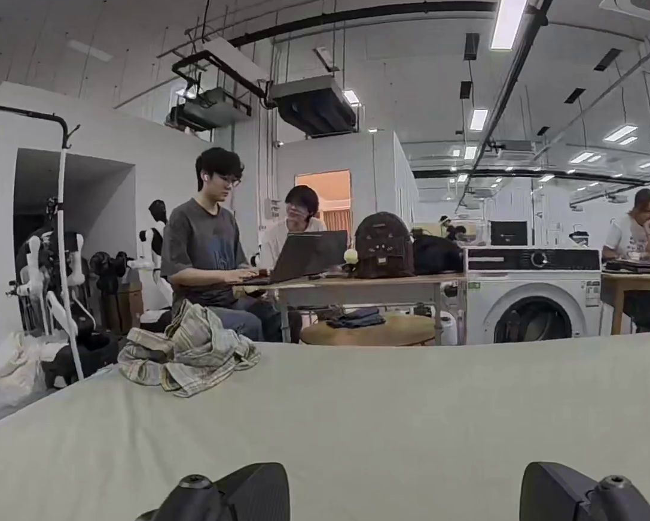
- In this picture, how far from the camera is the surface at x=297, y=397 in metres? Round it. Leave out the unit.
= 0.6
- In this picture, how far from the camera is the surface at x=444, y=276 in metres? Round it. Leave out the unit.
= 1.3
- In this picture, how far from the camera is the surface at x=484, y=231 in metres? Round it. Leave out the unit.
= 6.7
- In this picture, how far from the camera is the surface at x=513, y=206 in metres? Round it. Leave out the unit.
= 6.9
- In this picture, how far from the camera is the surface at x=328, y=319 in metres? Round it. Leave out the unit.
= 2.0
